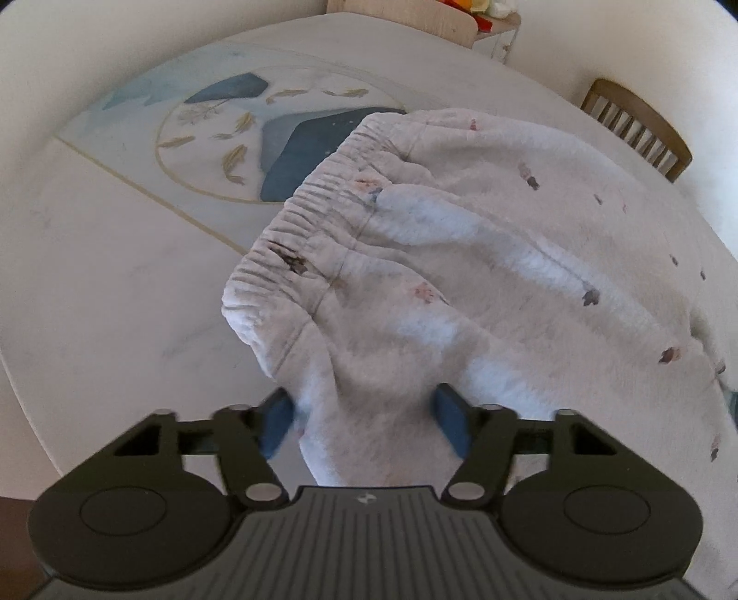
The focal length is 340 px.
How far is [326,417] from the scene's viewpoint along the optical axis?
125mm

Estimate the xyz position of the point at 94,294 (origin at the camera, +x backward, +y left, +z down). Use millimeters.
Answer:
(-167, 170, -9)

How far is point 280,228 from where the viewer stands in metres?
0.164

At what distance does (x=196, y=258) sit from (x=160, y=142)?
5.74 inches

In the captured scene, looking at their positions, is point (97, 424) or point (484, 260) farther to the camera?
point (484, 260)

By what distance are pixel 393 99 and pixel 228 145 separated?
183 mm

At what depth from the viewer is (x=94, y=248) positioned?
182 millimetres

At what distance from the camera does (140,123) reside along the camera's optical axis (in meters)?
0.251

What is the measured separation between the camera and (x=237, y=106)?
274 millimetres

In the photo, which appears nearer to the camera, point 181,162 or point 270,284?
point 270,284

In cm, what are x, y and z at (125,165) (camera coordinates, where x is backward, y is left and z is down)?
(-22.1, 20.2, -11.9)

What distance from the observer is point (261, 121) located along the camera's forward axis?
0.870 feet

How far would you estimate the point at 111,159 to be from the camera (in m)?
0.223

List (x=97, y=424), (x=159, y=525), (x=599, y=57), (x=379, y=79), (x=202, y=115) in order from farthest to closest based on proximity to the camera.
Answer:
1. (x=599, y=57)
2. (x=379, y=79)
3. (x=202, y=115)
4. (x=97, y=424)
5. (x=159, y=525)

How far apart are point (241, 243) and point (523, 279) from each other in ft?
0.567

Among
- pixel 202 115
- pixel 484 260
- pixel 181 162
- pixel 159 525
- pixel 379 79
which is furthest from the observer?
pixel 379 79

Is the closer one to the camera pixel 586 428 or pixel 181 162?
pixel 586 428

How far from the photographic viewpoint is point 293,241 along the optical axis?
0.163 m

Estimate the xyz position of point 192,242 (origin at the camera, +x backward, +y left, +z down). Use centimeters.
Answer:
(-19.5, 10.9, -4.1)

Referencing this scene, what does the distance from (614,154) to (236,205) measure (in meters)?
0.532

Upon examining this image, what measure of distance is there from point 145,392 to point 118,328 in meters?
0.044

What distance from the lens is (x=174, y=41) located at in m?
0.336

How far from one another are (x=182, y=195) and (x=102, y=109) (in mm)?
237
